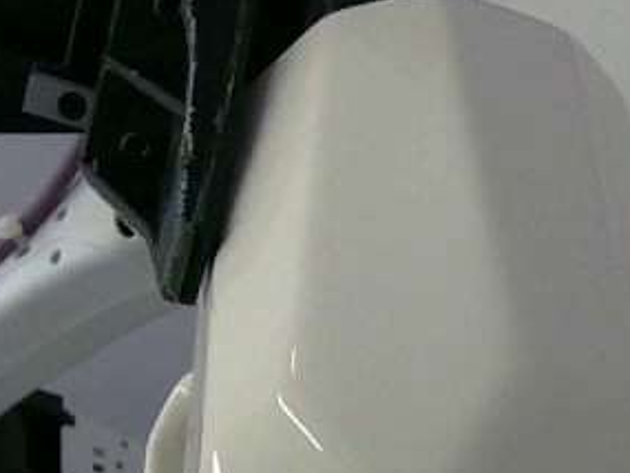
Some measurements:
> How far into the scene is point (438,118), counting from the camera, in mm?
Looks like 129 mm.
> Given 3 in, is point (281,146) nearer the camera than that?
No
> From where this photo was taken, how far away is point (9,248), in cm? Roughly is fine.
It's about 38 cm away.
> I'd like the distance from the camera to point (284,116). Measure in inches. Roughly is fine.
It's about 6 in away.
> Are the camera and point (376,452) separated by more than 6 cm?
Yes
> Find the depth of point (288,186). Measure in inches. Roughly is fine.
The depth is 5 in.
